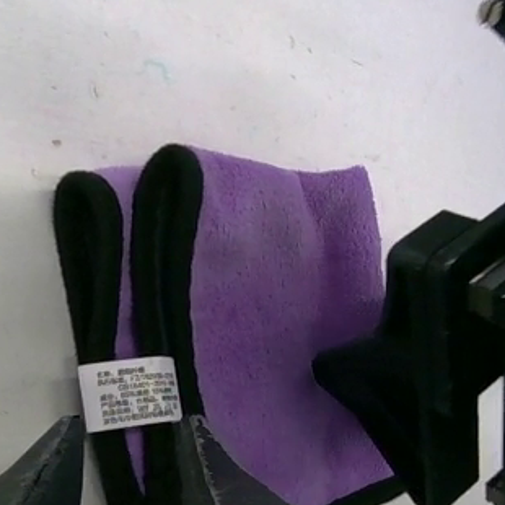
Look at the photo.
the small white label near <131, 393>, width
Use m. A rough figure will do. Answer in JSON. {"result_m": 0.02}
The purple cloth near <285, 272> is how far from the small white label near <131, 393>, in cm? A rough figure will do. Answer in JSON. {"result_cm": 9}
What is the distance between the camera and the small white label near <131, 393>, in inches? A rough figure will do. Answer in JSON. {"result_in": 8}
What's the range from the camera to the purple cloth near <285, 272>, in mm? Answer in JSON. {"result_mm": 249}
